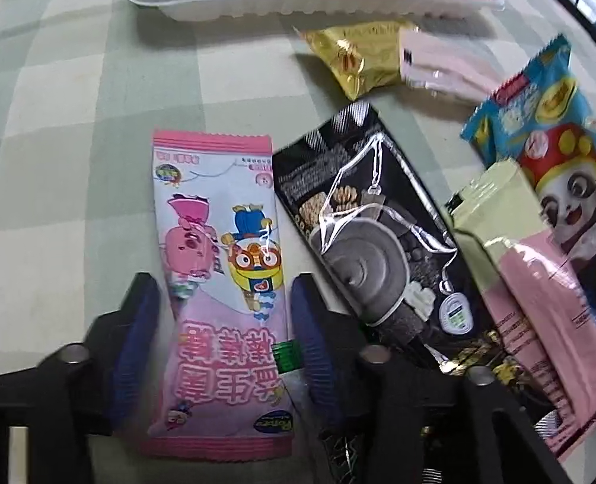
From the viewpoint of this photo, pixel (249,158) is 14.3 centimeters away.
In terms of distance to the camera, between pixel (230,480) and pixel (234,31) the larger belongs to pixel (234,31).
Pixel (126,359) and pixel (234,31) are 18.4 centimeters apart.
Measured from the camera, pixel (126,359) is 8.2 centimeters away.
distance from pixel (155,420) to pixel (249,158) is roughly 10.5 centimeters
